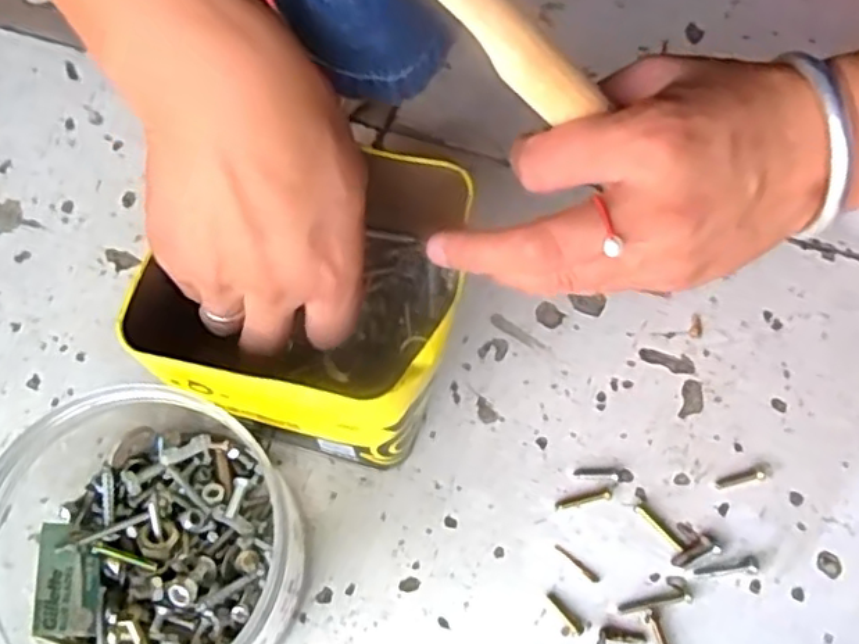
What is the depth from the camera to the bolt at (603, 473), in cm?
36.5
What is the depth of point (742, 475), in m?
0.360
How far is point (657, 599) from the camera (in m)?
0.343
